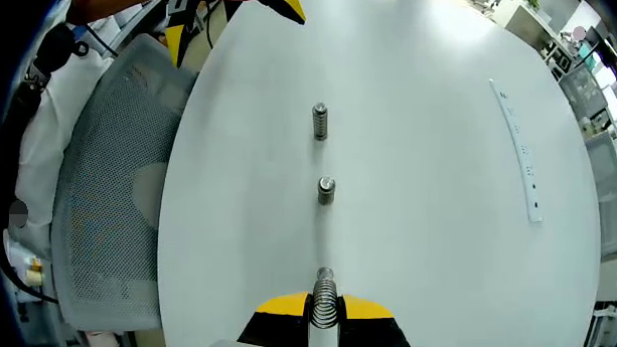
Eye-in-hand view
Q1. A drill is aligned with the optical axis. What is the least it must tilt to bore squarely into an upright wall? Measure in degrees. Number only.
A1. 70

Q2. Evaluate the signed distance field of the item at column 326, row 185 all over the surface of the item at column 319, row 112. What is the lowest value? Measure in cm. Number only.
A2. 6.7

